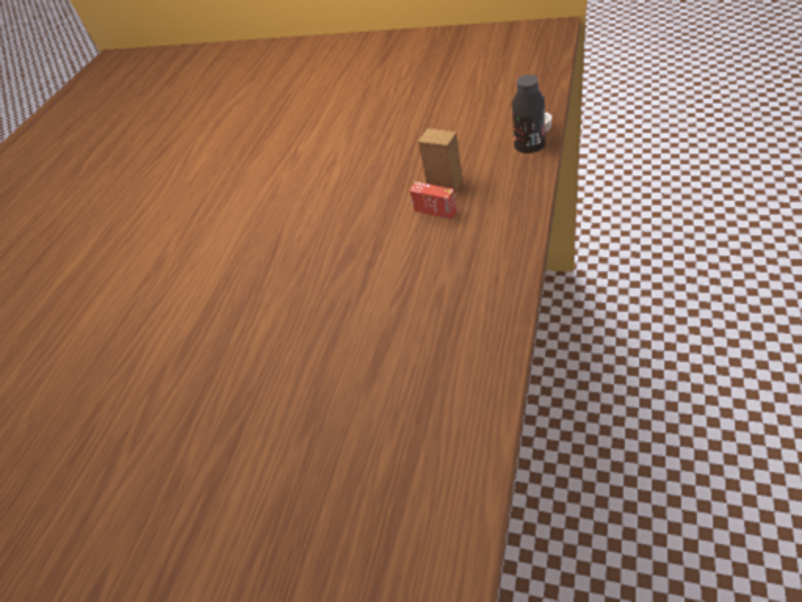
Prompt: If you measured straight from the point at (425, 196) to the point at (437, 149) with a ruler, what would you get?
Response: 2.6 inches

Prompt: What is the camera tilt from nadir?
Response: 42°

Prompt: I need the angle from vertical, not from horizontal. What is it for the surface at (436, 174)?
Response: 0°

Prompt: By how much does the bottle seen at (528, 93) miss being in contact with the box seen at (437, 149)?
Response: 4.0 inches

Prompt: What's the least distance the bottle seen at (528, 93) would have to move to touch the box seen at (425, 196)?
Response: 6.1 inches

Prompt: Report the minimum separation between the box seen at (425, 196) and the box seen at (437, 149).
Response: 1.2 inches

